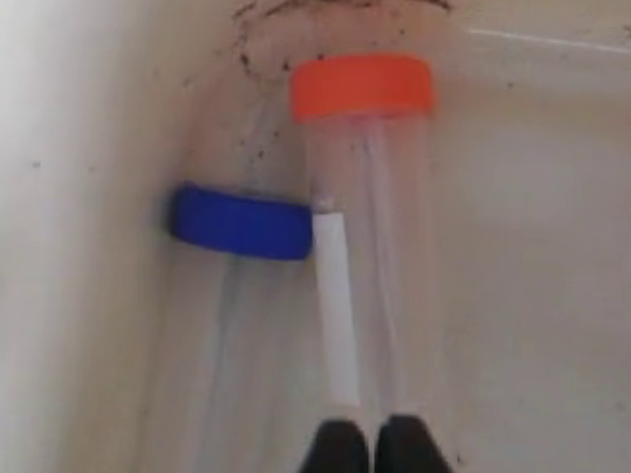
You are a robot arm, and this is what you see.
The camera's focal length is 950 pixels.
Is the separation between the spot at <454, 29> and the camera under 40 centimetres? (yes/no)
yes
Is the separation between the spot at <329, 325> and the camera under 37 centimetres? (yes/no)
yes
Is the separation between the blue-capped tube at pixel <240, 219> and the camera under 50 centimetres? (yes/no)
yes
Is the separation between the spot at <346, 170> and the camera under 10 centimetres? (yes/no)
no
Is the separation between the spot at <477, 404> and the camera under 20 centimetres? (yes/no)
no
Is the separation between the spot at <348, 267> and the camera under 40 centimetres? (yes/no)
yes
